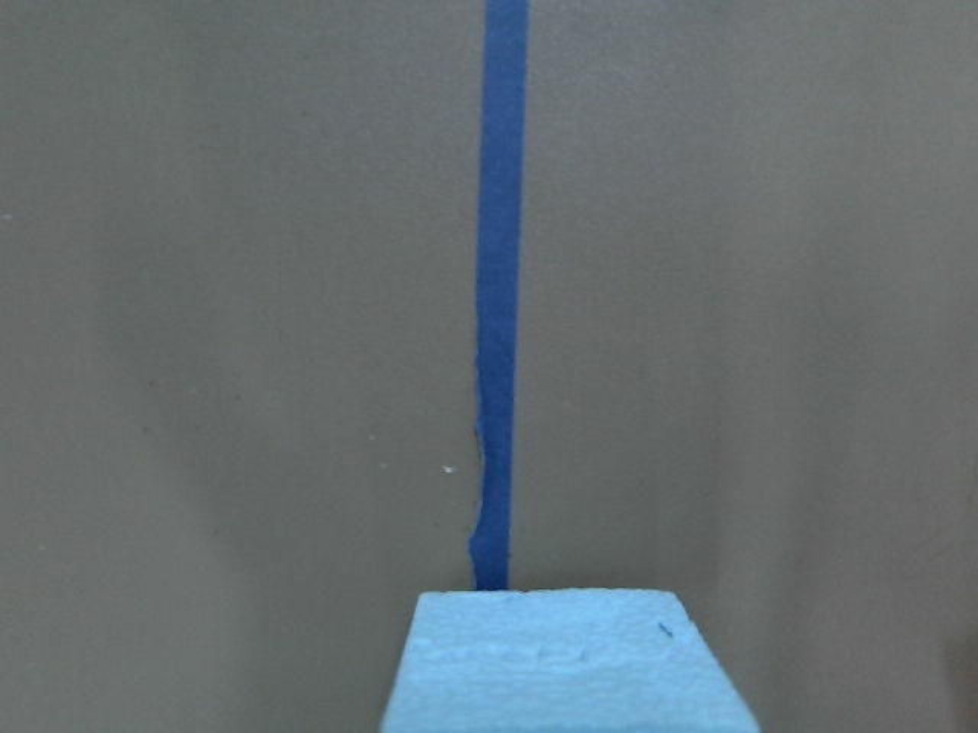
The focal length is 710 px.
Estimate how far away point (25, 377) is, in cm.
16.5
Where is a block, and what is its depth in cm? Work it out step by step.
Position in the image: (582, 660)
Edge pixels: (402, 661), (715, 661)
Size in the image = 715 - 402 = 313 px
Actual size ≈ 5.6 cm
Distance from the camera = focal length × actual size / size in the image = 710 × 5.6 / 313 = 12.7 cm
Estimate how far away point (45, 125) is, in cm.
16.1
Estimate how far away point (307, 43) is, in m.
0.162
